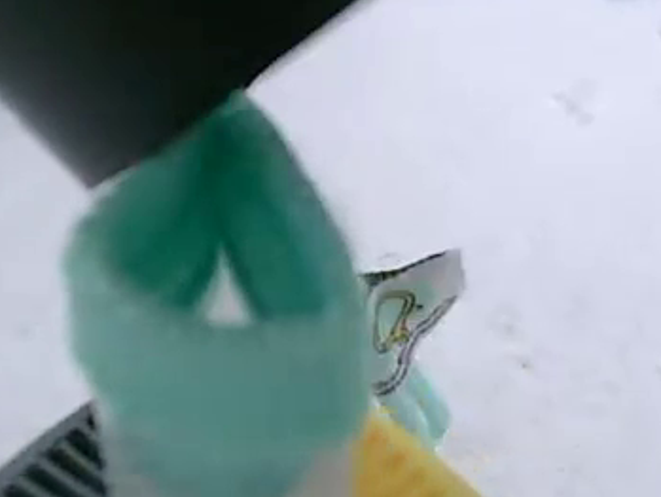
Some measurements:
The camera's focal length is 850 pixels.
### For pixel (629,48) and pixel (550,463), how much farther from the camera is the first (m)?
0.217

### Range to pixel (404,234) (m)?
0.383

### What is the distance between the camera and pixel (377,31) (m)?
0.522

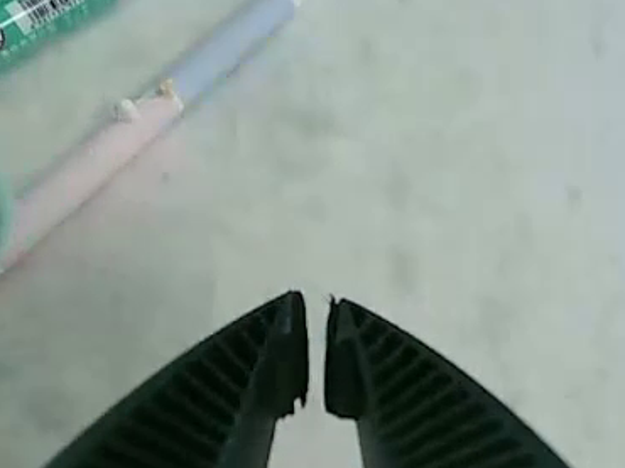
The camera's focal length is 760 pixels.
### For pixel (252,95) and pixel (382,352), how much farther from the camera is the first (m)?
0.137

### Range to pixel (369,239) (m)?
0.243

### What is the distance between the camera and pixel (328,441) (m)?
0.218

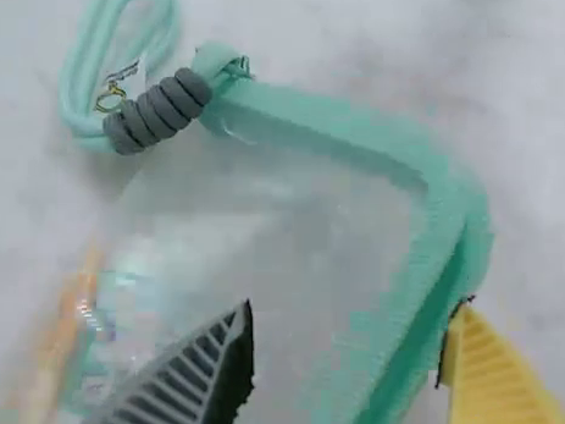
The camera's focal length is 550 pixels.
### Range to the grey ribbed toggle at (154,110) (m)?
0.194

### What is the distance between the camera and the pouch at (304,220) (m)?
0.211

